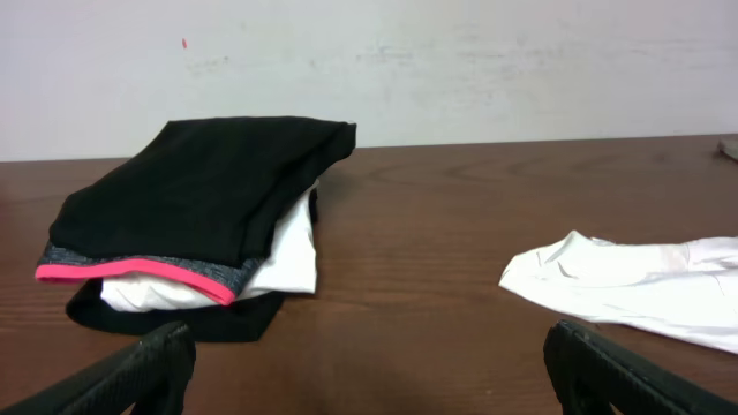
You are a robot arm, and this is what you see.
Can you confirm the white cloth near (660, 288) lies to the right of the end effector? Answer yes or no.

yes

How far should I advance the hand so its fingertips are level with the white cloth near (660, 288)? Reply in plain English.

18.2cm ahead.

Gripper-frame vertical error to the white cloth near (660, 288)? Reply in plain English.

Move 12.7cm down.

